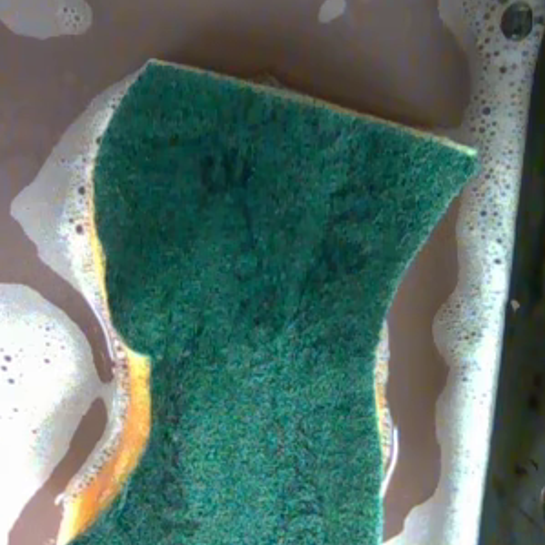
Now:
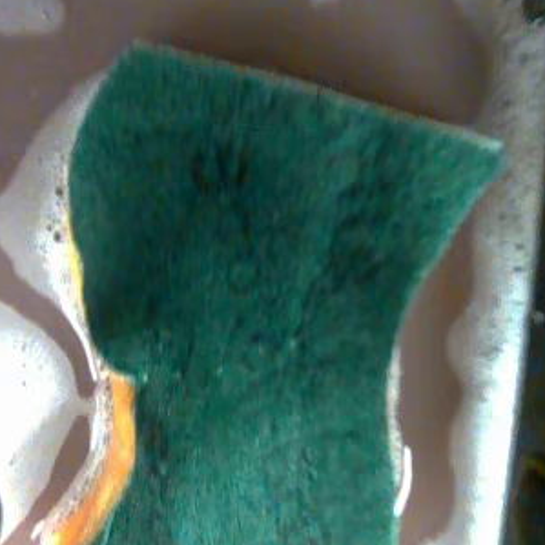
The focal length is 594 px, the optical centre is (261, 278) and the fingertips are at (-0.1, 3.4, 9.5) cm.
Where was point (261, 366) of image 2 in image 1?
[263, 346]
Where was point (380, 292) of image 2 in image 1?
[367, 281]
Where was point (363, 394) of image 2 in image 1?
[353, 372]
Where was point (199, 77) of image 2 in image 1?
[208, 92]
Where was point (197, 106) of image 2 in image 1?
[207, 117]
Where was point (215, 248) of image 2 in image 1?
[222, 242]
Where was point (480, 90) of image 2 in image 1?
[462, 97]
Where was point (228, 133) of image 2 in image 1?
[234, 141]
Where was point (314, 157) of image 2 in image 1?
[309, 162]
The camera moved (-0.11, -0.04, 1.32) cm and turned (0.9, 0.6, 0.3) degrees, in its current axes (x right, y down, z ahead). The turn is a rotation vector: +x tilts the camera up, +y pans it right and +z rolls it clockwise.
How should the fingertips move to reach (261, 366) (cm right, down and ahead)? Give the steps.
In image 1: (263, 346)
Lens distortion: small, but there's too little parallax to triangulate reliably
Depth by eye ≈ 10.3 cm
Right of the camera = (x - centre x) · depth / focal length = (261 - 261) · 10.3 / 594 = 0.0 cm
Down from the camera = (y - centre y) · depth / focal length = (366 - 278) · 10.3 / 594 = 1.5 cm
Offset = (right, down, depth) - fingertips = (0.0, 1.5, 10.3) - (-0.1, 3.4, 9.5) = (0.1, -1.9, 0.8) cm
Between the fingers? no
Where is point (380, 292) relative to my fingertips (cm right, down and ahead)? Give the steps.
In image 1: (367, 281)
Lens distortion: small
Without the rotation = (367, 281) rotated by (-0.9, -0.6, -0.3) degrees = (361, 290)
Shift in x = 361 - 380 = -19 px
Pixels from centre = 361 - 261 = 100 px
Depth = (focal length · move right - pixels from centre · move ahead) / shift = (594 · (-0.11) - 100 · 1.32) / (-19) = (-65.34 - 132) / (-19) = -197.34 / (-19) = 10.4 cm
Right of the camera = (x - centre x) · depth / focal length = (380 - 261) · 10.4 / 594 = 2.1 cm
Down from the camera = (y - centre y) · depth / focal length = (292 - 278) · 10.4 / 594 = 0.2 cm
Offset = (right, down, depth) - fingertips = (2.1, 0.2, 10.4) - (-0.1, 3.4, 9.5) = (2.2, -3.2, 0.9) cm
Between the fingers? no
